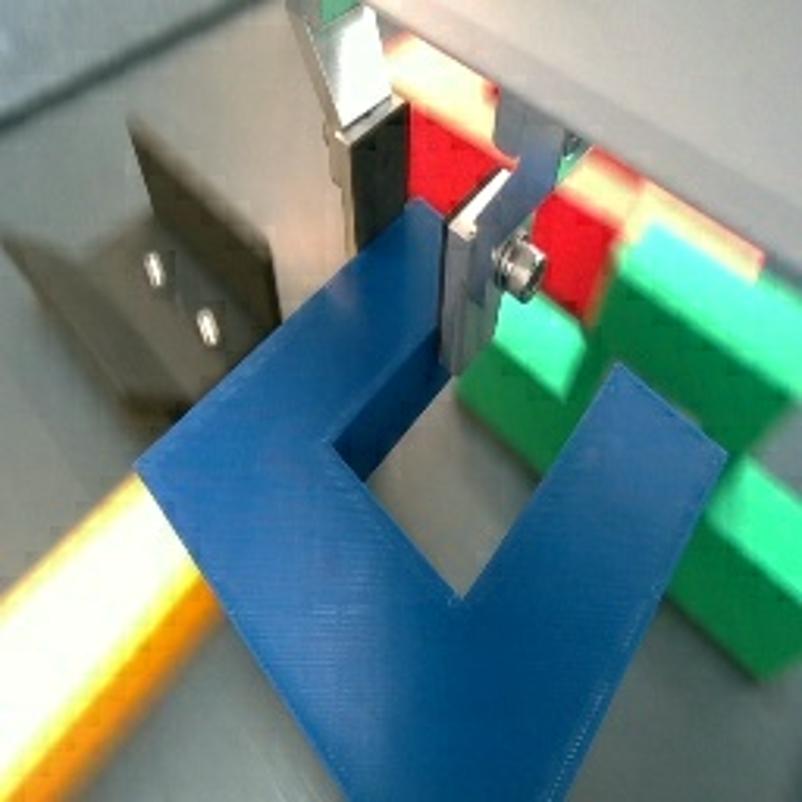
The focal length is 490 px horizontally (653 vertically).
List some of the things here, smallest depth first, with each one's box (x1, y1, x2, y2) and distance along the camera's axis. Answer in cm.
- green plastic block: [598, 226, 802, 451]; 14.9 cm
- yellow block: [0, 476, 219, 802]; 16.4 cm
- green plastic block: [670, 457, 802, 680]; 18.1 cm
- green plastic block: [457, 294, 602, 473]; 21.3 cm
- red block: [533, 150, 642, 326]; 25.2 cm
- black metal bracket: [3, 122, 282, 417]; 27.3 cm
- red block: [407, 110, 498, 213]; 29.9 cm

